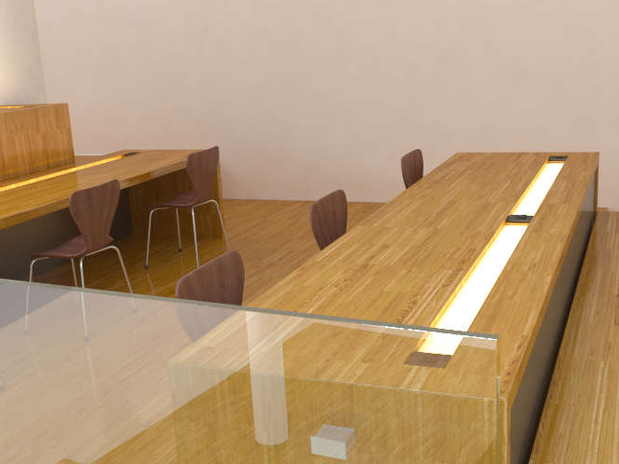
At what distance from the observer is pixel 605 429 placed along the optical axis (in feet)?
6.93

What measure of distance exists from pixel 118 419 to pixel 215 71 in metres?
5.15

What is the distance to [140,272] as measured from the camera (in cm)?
486

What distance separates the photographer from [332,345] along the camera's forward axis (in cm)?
161

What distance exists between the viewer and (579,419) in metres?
2.17

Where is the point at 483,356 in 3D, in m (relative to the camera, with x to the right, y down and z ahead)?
(0.31, 0.22, 1.48)

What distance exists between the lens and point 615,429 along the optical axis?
6.93 feet

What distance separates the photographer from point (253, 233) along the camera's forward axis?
568 centimetres

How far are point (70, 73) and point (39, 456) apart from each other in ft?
18.8

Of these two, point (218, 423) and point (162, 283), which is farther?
point (162, 283)

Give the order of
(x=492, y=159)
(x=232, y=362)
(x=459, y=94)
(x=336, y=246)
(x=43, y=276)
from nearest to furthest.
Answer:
(x=232, y=362) < (x=336, y=246) < (x=492, y=159) < (x=43, y=276) < (x=459, y=94)

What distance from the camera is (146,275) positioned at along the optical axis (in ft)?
15.7

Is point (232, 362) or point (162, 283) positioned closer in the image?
point (232, 362)

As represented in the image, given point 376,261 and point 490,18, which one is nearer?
point 376,261

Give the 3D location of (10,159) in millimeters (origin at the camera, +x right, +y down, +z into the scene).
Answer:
(-1749, -423, 4753)

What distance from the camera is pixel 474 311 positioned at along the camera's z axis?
2166 mm

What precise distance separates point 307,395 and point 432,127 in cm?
476

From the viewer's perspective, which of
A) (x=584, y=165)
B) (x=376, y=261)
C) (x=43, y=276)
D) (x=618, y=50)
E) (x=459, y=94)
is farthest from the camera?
(x=459, y=94)

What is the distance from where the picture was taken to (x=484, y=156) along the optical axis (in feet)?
14.9

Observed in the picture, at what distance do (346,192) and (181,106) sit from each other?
161 cm

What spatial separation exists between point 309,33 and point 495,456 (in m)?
5.25

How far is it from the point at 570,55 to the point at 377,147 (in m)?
1.53

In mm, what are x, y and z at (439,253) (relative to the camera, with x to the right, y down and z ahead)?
(418, 69, 2660)
